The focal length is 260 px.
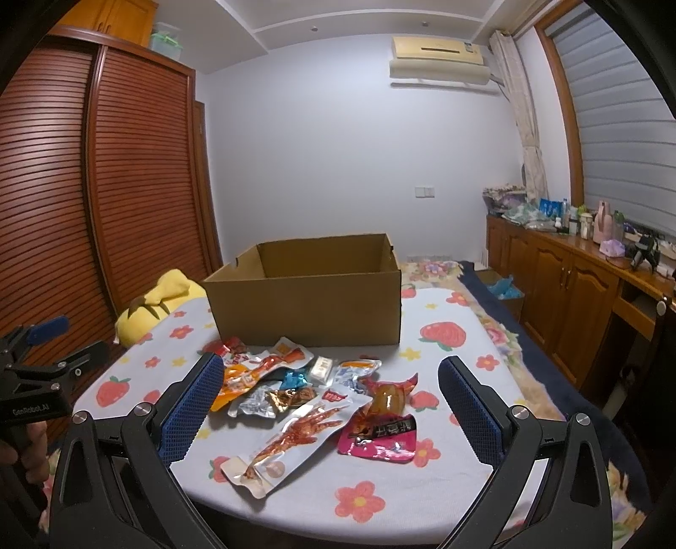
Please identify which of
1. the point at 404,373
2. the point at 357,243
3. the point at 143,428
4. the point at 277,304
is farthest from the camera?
the point at 357,243

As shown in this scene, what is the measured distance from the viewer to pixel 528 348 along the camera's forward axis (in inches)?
26.28

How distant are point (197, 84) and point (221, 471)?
2.893m

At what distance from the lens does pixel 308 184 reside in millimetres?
2118

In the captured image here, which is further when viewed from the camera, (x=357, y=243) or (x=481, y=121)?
(x=481, y=121)

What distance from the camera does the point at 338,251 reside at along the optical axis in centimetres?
57.4

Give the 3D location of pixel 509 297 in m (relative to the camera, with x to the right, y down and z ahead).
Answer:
(1.208, 0.123, 1.459)

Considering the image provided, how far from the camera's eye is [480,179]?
187.4 centimetres

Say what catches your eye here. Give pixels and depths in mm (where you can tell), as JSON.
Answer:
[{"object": "clear chicken-foot packet", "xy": [295, 439]}, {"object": "yellow plush toy", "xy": [156, 308], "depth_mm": 709}, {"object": "pink packet", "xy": [380, 430], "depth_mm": 229}, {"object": "wooden cabinet", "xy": [557, 288]}, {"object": "flower-print table", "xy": [468, 341], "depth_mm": 356}, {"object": "open brown cardboard box", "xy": [308, 302], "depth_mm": 368}]

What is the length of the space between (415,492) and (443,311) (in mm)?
343

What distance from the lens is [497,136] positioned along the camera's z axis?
5.552ft

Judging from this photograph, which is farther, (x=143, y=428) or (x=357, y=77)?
(x=357, y=77)

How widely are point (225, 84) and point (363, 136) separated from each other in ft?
4.812

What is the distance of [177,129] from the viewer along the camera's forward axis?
3.381ft

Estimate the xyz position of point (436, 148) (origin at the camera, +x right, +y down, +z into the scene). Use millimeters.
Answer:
(882, -1093, 1854)

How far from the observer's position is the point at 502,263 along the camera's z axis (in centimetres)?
176.2

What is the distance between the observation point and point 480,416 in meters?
0.065

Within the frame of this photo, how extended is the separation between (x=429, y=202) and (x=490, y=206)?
0.561 meters
